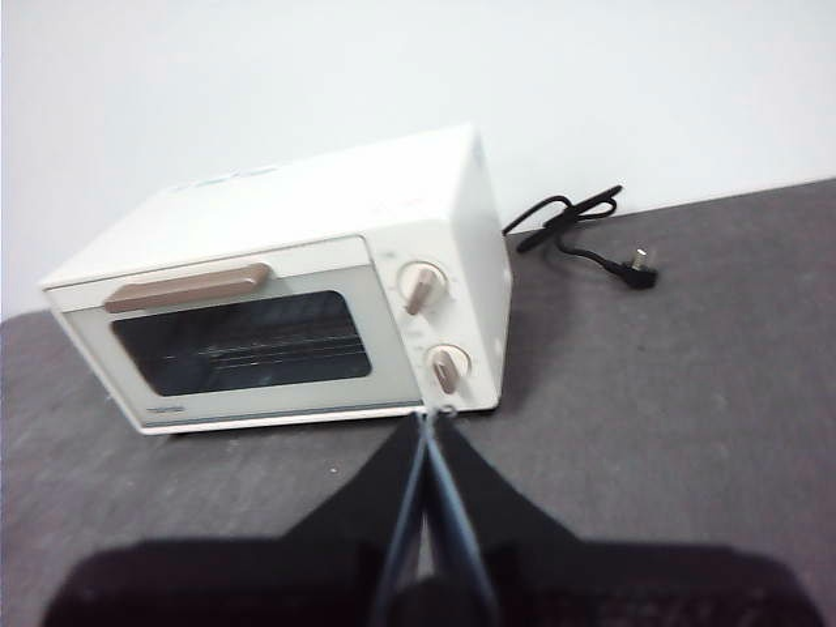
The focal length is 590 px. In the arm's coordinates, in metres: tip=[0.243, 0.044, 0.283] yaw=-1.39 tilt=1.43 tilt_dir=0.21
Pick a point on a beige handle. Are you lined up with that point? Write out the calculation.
Beige handle: at (239, 281)
Going straight down, the gripper lands: below the picture
Gap right in the picture: about -0.154 m
Gap up in the picture: about 0.277 m
Picture right, in the arm's axes = (cos(yaw), sin(yaw)) = (cos(-1.39), sin(-1.39)) = (0.180, -0.984)
Picture up, in the arm's axes = (-sin(yaw), cos(yaw)) = (0.984, 0.180)
Move = gap right * picture right + gap up * picture up = -0.154 * (0.180, -0.984) + 0.277 * (0.984, 0.180) = (0.245, 0.201) m
Goal = tip + move = (0.243, 0.044) + (0.245, 0.201) = (0.488, 0.245) m
Distance to move = sqrt(0.245^2 + 0.201^2) = 0.317 m
Lined up (within 0.02 m)? 0.317 >= 0.02, so no
